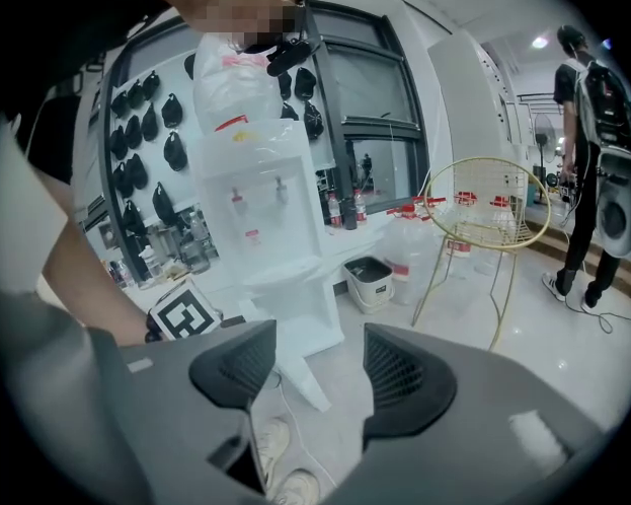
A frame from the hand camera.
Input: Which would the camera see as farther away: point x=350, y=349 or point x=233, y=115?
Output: Point x=350, y=349
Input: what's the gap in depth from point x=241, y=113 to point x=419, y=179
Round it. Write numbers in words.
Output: Ninety-seven centimetres
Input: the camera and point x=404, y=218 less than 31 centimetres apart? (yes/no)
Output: No
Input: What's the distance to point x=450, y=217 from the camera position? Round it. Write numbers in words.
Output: Seventy-one centimetres
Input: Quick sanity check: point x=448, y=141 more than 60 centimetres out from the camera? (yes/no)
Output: Yes
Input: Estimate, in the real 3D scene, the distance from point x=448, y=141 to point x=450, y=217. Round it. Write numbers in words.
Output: Eighty centimetres
